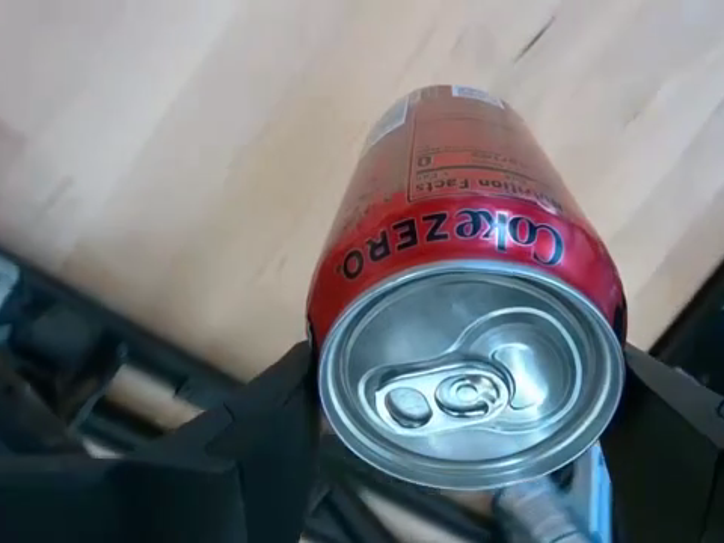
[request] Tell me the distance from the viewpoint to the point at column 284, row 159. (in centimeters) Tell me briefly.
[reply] 30 cm from the camera.
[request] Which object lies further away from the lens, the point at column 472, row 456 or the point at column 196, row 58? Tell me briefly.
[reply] The point at column 196, row 58.
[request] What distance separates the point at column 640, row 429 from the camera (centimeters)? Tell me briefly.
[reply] About 7 cm.
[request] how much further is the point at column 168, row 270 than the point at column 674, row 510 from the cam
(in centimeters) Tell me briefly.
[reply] 24 cm behind.
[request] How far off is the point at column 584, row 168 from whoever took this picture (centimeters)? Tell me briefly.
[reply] 33 cm from the camera.
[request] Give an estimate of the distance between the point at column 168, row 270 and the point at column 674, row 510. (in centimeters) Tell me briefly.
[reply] Close to 29 cm.
